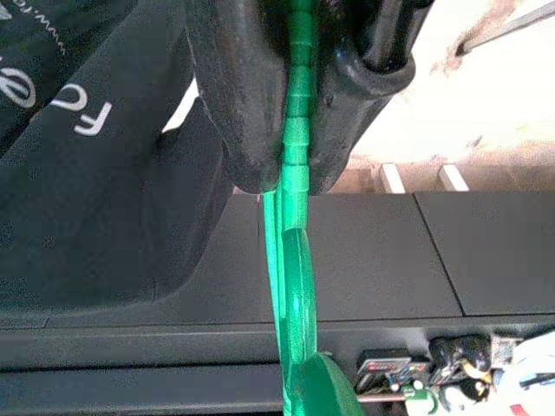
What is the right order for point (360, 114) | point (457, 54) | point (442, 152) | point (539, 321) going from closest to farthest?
point (360, 114) → point (539, 321) → point (457, 54) → point (442, 152)

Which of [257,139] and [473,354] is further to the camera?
[473,354]

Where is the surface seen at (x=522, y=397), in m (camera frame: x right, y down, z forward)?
(0.553, 0.420, 0.783)

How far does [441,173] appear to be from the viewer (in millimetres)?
1074

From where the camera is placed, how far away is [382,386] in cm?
82.1

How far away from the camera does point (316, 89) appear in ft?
0.209

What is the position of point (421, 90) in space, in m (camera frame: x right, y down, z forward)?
(0.378, -0.318, 0.910)

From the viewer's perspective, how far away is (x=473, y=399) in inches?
32.65

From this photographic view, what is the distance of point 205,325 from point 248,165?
0.582 m

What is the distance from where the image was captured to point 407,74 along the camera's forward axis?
6.0 cm

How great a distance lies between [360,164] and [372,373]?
60.6 cm

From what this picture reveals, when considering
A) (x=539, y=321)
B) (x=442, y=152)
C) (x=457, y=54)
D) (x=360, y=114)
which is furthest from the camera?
(x=442, y=152)

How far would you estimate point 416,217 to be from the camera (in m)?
0.817

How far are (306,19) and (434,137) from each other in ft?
3.541

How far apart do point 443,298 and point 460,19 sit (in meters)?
0.622

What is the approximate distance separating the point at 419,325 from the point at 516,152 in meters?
0.766

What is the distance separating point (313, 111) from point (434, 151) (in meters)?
1.114

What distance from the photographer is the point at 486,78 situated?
0.892m

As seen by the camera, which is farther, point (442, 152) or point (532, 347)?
point (442, 152)

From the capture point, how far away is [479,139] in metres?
1.036

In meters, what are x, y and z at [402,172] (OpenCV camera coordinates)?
(0.403, -0.125, 1.120)

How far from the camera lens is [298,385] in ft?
0.249

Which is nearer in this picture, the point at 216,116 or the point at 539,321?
the point at 216,116
